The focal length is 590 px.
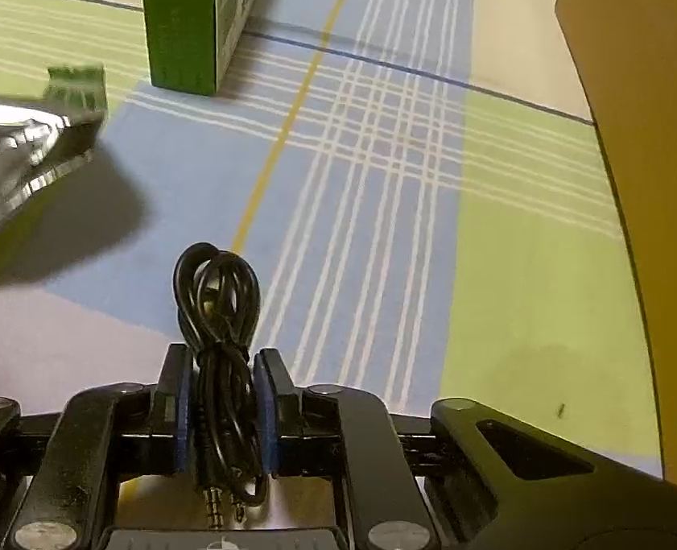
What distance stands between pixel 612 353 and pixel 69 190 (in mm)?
205

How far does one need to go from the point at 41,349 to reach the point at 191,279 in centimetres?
5.1

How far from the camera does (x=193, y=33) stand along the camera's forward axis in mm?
220

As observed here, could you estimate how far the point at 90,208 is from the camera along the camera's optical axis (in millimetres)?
198

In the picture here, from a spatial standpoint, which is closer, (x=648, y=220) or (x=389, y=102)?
(x=648, y=220)

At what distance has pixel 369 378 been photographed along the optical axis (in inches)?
7.10

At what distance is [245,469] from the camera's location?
4.87 inches

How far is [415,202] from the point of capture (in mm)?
228

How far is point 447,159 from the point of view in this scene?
0.246 m

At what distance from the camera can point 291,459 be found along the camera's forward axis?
0.324 ft

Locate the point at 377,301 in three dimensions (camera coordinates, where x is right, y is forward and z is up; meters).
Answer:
(0.013, 0.198, -0.009)

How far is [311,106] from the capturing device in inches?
9.89

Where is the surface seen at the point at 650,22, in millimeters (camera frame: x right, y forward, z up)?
(141, 221, 103)

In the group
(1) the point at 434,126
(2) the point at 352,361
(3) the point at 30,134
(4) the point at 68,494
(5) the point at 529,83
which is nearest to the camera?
(4) the point at 68,494

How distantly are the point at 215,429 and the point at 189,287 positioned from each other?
0.204 ft

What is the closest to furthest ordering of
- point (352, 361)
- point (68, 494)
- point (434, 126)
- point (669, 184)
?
point (68, 494) < point (352, 361) < point (669, 184) < point (434, 126)

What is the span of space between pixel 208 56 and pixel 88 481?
0.201 meters

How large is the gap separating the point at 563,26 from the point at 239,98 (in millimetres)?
215

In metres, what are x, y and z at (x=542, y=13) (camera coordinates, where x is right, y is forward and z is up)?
(0.136, 0.345, 0.160)

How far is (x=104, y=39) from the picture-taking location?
257mm

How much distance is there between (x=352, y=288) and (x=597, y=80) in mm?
183

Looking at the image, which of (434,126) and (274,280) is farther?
(434,126)

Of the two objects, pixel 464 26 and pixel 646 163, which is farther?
pixel 464 26
